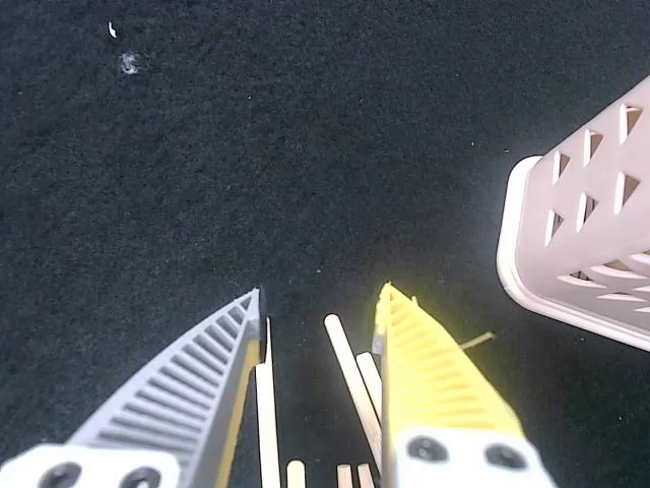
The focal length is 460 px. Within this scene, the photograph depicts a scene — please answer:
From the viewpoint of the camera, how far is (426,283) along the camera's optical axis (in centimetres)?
18.4

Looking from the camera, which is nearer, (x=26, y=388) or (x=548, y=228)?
(x=26, y=388)

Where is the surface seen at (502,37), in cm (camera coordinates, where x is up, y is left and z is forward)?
(10.2, -9.6, 23.6)

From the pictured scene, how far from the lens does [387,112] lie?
20.6cm

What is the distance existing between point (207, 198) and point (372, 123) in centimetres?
8.0

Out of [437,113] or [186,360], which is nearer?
[186,360]

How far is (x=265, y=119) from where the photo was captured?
19.1 centimetres

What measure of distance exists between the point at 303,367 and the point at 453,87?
0.482 feet

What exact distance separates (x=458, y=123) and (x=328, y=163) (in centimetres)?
6.8

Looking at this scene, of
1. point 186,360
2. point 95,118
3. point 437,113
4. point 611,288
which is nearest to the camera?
point 186,360

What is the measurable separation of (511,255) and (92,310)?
0.159 m

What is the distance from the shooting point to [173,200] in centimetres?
17.2

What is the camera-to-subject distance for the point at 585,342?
0.625 ft

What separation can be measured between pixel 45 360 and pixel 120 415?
0.268 ft

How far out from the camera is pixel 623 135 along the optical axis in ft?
0.480

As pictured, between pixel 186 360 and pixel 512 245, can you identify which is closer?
pixel 186 360

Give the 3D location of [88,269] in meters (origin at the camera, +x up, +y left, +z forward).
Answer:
(-0.011, 0.077, 0.159)

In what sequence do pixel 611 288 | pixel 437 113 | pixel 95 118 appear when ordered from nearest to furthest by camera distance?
1. pixel 611 288
2. pixel 95 118
3. pixel 437 113

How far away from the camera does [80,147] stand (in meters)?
0.170

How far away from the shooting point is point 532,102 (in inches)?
8.91

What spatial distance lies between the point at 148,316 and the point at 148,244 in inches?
1.01

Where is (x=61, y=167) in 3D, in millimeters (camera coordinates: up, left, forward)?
(25, 90, 167)

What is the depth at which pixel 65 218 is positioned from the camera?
0.532 ft
